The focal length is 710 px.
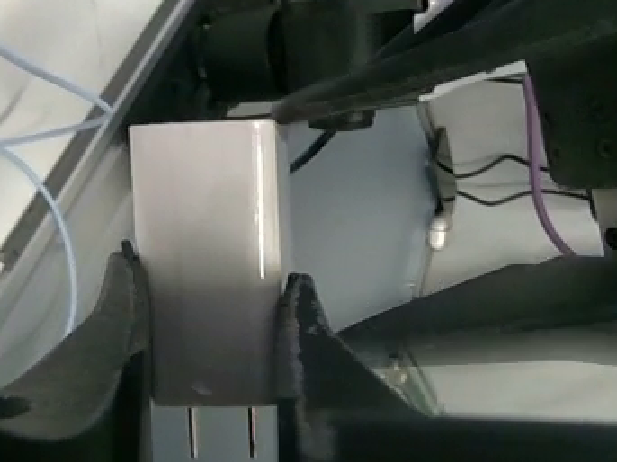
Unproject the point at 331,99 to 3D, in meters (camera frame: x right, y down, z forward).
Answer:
(0.005, -0.027, 0.144)

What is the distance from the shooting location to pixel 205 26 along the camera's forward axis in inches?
18.05

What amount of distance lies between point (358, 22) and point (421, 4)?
0.04 meters

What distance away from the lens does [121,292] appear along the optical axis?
0.12m

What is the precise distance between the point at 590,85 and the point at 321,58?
248 mm

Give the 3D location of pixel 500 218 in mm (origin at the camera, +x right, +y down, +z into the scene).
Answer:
(306, -21, 1147)

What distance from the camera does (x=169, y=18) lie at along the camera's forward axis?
45.2cm

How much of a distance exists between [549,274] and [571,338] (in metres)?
0.02

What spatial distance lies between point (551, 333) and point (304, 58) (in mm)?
296

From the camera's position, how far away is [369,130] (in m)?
0.76

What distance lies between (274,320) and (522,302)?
0.06 m

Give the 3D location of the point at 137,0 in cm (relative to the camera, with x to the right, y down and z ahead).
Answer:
(-10.6, -14.3, 42.4)

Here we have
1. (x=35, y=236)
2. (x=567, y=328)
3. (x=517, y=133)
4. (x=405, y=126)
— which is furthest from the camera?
(x=517, y=133)

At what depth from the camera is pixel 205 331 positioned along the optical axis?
10.4cm

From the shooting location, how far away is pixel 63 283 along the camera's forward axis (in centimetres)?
38.4

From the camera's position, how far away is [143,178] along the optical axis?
131 millimetres

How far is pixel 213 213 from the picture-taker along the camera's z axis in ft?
0.43

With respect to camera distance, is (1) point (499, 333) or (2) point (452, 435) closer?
(2) point (452, 435)

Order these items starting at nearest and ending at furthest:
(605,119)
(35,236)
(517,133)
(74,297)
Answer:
(605,119), (35,236), (74,297), (517,133)

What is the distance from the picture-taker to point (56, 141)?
0.37 m

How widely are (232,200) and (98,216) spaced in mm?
296

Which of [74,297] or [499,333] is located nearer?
[499,333]

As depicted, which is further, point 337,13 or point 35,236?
point 337,13
